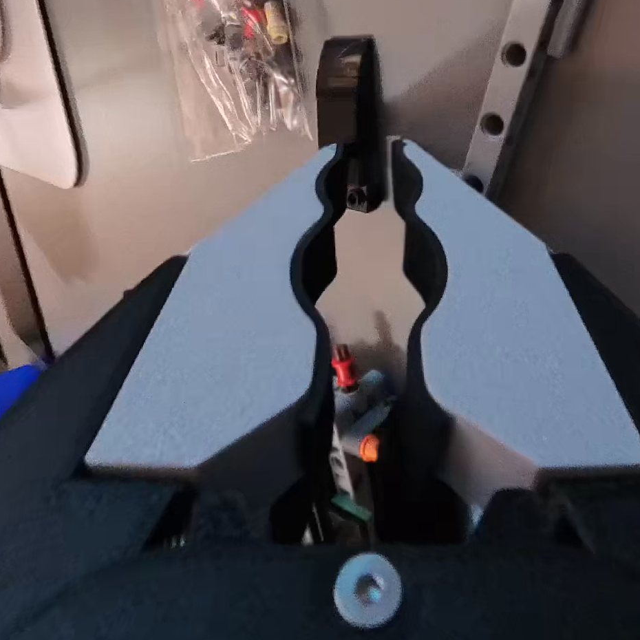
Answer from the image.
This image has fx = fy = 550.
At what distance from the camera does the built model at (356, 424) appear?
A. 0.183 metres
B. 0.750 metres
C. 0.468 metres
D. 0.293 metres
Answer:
A. 0.183 metres
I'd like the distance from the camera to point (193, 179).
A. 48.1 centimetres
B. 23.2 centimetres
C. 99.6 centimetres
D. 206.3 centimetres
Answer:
B. 23.2 centimetres
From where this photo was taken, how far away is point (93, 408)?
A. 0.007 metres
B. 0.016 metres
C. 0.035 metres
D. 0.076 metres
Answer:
D. 0.076 metres
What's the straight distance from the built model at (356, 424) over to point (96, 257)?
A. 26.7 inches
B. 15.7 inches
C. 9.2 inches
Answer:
C. 9.2 inches
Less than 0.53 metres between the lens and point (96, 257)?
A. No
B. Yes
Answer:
B. Yes
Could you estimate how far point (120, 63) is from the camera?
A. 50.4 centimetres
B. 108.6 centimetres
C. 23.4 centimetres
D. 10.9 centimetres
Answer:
C. 23.4 centimetres
